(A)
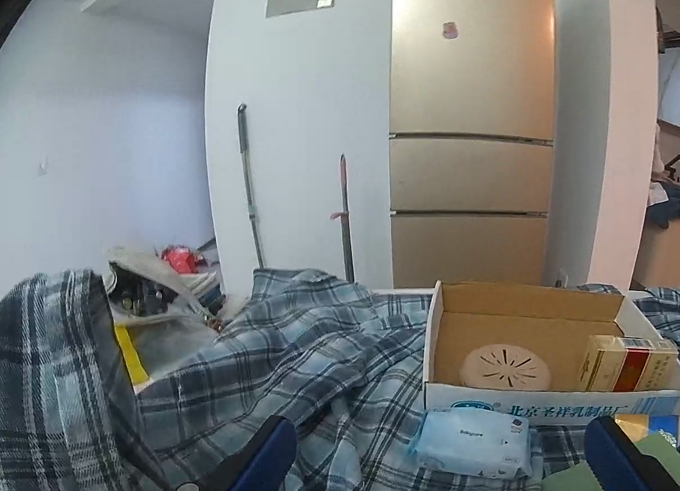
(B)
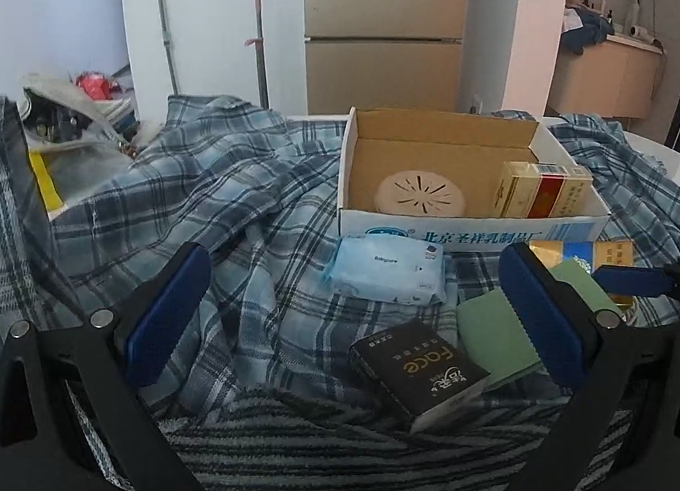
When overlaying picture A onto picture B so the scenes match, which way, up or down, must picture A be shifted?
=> up
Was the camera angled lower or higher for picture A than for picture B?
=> higher
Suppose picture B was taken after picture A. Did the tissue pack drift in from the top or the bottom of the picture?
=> the bottom
